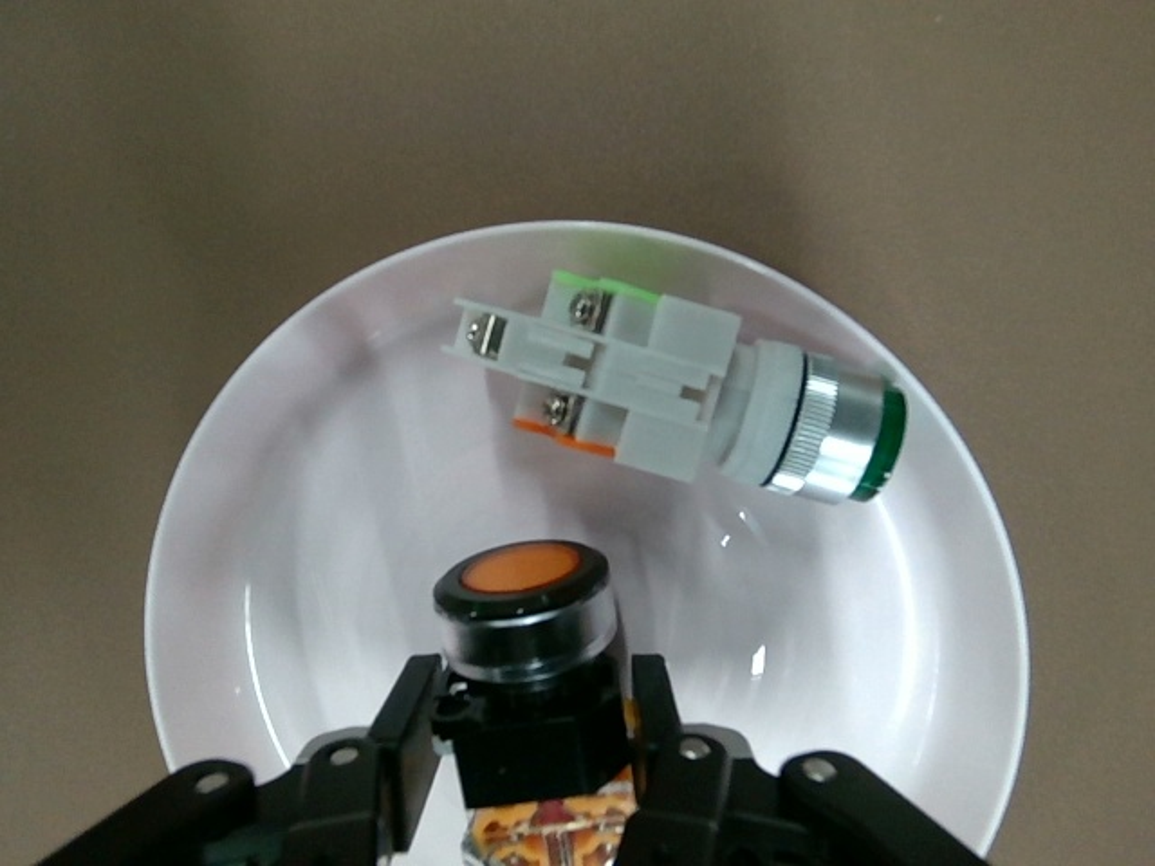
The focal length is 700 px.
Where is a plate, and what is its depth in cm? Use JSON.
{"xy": [358, 460], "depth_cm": 16.2}
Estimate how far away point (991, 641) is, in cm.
14.1
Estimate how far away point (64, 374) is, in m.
0.17
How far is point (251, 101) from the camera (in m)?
0.16
